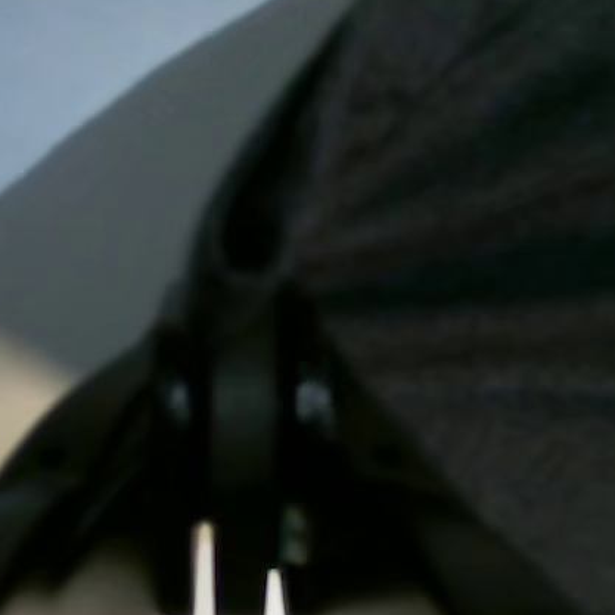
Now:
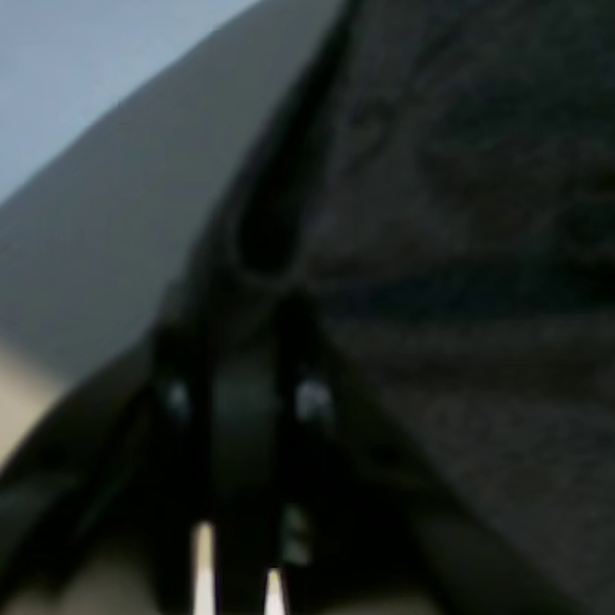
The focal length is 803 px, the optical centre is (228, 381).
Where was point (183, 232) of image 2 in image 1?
[202, 169]
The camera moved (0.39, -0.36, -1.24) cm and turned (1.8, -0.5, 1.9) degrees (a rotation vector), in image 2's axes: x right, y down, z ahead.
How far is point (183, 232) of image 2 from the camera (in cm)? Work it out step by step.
In image 1: (202, 169)
Lens distortion: small
With the camera's turn undone = (202, 169) rotated by (-1.8, 0.5, -1.9) degrees = (203, 197)
Disparity in y = 197 - 232 = -35 px
Pixels from centre = 197 - 381 = -184 px
Depth = (focal length * move down - pixels from centre * move ahead) / disparity = (803 * (-0.36) - (-184) * (-1.24)) / (-35) = (-289.08 - 228.16) / (-35) = -517.24 / (-35) = 14.8 cm
